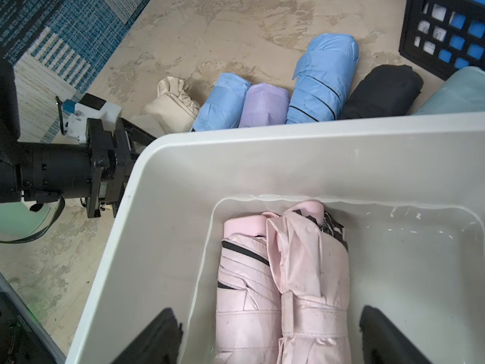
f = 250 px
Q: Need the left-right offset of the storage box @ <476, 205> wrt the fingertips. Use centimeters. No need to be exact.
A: right 17 centimeters
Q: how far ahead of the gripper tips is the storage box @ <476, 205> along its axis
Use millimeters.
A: 116 millimeters
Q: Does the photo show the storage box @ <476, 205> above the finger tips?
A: yes
